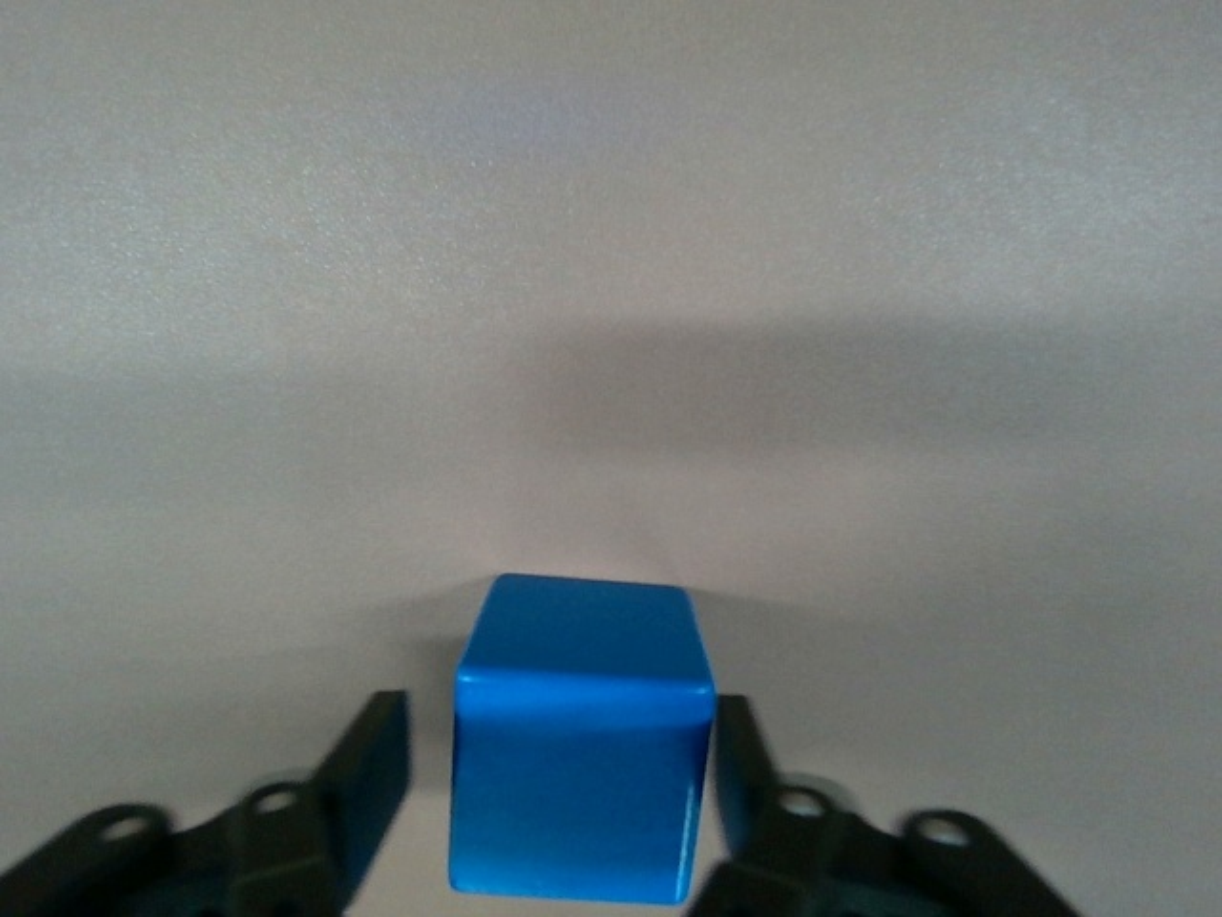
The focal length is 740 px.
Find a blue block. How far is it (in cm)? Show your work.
Position in the image: (583, 688)
Endpoints: (454, 730), (706, 749)
Span in pixels = sqrt((706 - 454)^2 + (749 - 730)^2) = 253 px
True span: about 4.7 cm
Distance = focal length * true span / span in pixels = 740 * 4.7 / 253 = 13.7 cm
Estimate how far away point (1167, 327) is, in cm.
17.1
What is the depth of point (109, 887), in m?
0.095
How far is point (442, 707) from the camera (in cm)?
18.8
